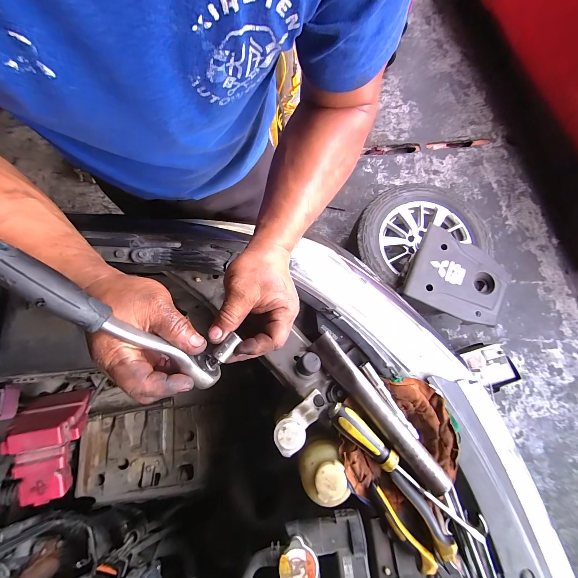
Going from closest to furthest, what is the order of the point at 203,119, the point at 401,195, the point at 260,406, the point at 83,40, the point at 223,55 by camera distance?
the point at 83,40 < the point at 223,55 < the point at 203,119 < the point at 260,406 < the point at 401,195

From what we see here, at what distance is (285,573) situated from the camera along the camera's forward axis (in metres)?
0.29

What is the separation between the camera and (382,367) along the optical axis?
390 mm

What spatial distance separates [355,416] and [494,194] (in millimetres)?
2038

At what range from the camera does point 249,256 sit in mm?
268

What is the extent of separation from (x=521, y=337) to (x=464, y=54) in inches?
83.08

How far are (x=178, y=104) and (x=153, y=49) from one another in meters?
0.05

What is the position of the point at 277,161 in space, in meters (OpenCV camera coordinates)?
(-0.014, -0.153, 0.314)

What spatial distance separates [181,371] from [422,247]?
135.3 cm

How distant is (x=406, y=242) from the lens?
142.5 centimetres

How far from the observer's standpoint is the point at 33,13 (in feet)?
0.47

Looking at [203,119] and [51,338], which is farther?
[51,338]

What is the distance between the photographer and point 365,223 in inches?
55.05

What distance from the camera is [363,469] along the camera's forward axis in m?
0.35

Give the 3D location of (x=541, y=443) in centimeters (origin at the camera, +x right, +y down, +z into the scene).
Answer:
(127.4, 78.1, 132.3)

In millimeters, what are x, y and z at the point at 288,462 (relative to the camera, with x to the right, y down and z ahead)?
(0, 323, 488)

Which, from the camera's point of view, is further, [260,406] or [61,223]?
[260,406]

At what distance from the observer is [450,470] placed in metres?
0.36

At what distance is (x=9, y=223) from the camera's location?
9.07 inches

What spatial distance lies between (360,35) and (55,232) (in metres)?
0.32

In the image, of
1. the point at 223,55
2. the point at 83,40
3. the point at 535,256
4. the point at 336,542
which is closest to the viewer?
the point at 83,40

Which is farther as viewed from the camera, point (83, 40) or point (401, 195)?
point (401, 195)

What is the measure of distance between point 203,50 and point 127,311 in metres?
0.21
